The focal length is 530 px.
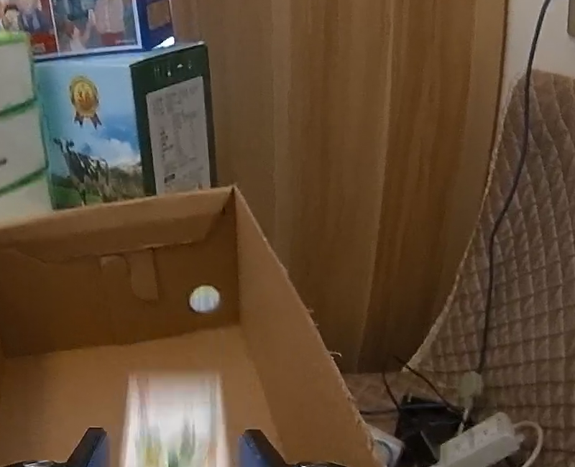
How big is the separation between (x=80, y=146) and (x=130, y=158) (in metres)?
0.073

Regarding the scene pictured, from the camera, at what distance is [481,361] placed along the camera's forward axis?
2.483 ft

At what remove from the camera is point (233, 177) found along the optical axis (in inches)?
29.61

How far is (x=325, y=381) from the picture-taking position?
23.8 centimetres

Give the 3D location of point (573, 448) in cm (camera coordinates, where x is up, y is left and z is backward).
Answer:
(-23.2, -35.4, -54.1)

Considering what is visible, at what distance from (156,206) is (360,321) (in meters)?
0.623

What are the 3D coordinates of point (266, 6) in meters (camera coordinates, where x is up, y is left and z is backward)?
(0.293, 0.016, -0.656)

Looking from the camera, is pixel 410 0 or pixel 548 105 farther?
pixel 410 0

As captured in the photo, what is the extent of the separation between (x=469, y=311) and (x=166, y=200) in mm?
563

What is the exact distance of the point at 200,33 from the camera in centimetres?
64.8

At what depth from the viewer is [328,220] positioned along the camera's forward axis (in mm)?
827

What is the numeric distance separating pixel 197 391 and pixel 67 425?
0.101 meters

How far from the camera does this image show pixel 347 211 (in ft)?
2.715

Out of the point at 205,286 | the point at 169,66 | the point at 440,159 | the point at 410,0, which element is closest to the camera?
the point at 205,286

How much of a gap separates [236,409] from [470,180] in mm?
639

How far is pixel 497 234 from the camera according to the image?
735mm

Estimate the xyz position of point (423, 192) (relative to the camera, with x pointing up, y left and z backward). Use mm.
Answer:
(70, -220, -850)

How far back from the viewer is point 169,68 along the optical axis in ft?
1.735

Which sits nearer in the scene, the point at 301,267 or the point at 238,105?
the point at 238,105

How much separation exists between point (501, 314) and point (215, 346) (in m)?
0.469

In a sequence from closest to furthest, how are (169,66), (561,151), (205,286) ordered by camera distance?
(205,286)
(169,66)
(561,151)

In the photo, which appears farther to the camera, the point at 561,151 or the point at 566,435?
the point at 561,151

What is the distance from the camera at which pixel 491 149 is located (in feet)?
2.773
